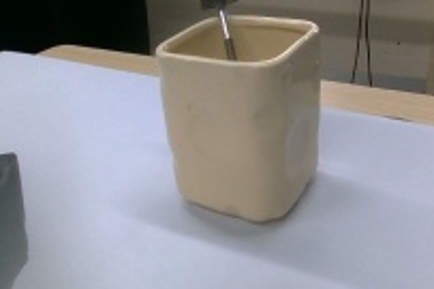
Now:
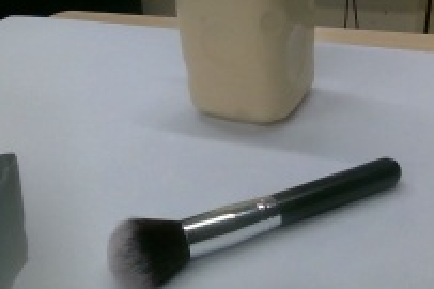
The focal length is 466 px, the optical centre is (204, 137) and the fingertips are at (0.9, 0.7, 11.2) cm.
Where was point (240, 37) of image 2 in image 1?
[231, 131]
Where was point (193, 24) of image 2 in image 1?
[179, 110]
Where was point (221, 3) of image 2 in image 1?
[211, 91]
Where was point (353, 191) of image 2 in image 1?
out of view
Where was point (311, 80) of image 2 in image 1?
[314, 166]
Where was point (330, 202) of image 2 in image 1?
out of view
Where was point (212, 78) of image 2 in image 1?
[200, 169]
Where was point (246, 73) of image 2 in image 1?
[238, 170]
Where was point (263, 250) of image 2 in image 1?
out of view
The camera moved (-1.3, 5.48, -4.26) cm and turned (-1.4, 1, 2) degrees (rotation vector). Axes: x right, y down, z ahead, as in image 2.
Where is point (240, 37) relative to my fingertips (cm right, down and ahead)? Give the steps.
Match in image 1: (231, 131)
Lens distortion: small
Without the rotation = (231, 131) rotated by (1.4, -1, -2) degrees = (222, 119)
Parallax in y = 119 - 37 = 82 px
Pixels from centre = 119 - 137 = -18 px
Depth = (focal length · move down - pixels from centre · move ahead) / parallax = (466 · 5.48 - (-18) · (-4.26)) / 82 = (2553.68 - 76.68) / 82 = 2477 / 82 = 30.2 cm
Right of the camera = (x - centre x) · depth / focal length = (240 - 204) · 30.2 / 466 = 2.3 cm
Down from the camera = (y - centre y) · depth / focal length = (37 - 137) · 30.2 / 466 = -6.5 cm
From the fingertips = (right, down, depth) - fingertips = (2.3, -6.5, 30.2) - (0.9, 0.7, 11.2) = (1.4, -7.2, 19.0) cm
Is that point where the fingertips would close? no
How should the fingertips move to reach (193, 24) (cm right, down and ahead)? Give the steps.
Match in image 1: (179, 110)
Lens distortion: small
Without the rotation = (179, 110) rotated by (1.4, -1, -2) degrees = (170, 100)
Parallax in y = 100 - 24 = 76 px
Pixels from centre = 100 - 137 = -37 px
Depth = (focal length · move down - pixels from centre · move ahead) / parallax = (466 · 5.48 - (-37) · (-4.26)) / 76 = (2553.68 - 157.62) / 76 = 2396.06 / 76 = 31.5 cm
Right of the camera = (x - centre x) · depth / focal length = (193 - 204) · 31.5 / 466 = -0.7 cm
Down from the camera = (y - centre y) · depth / focal length = (24 - 137) · 31.5 / 466 = -7.6 cm
From the fingertips = (right, down, depth) - fingertips = (-0.7, -7.6, 31.5) - (0.9, 0.7, 11.2) = (-1.6, -8.3, 20.3) cm
Is that point where the fingertips would close? no
